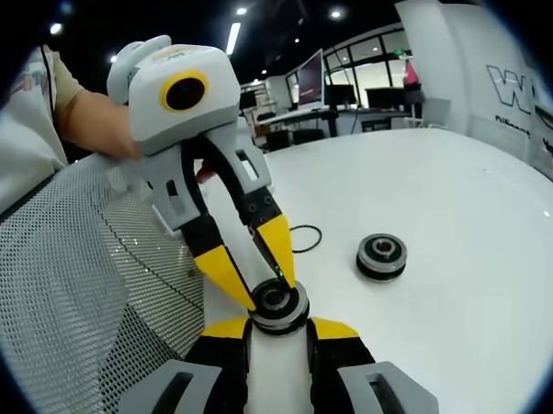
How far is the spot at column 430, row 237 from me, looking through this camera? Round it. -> About 15 centimeters
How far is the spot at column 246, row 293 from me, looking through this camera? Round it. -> About 11 centimeters
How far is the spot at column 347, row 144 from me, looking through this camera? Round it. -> About 53 centimeters
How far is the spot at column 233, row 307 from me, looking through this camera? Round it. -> About 14 centimeters
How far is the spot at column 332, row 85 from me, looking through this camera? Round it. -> About 220 centimeters
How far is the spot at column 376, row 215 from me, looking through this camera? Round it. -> About 21 centimeters
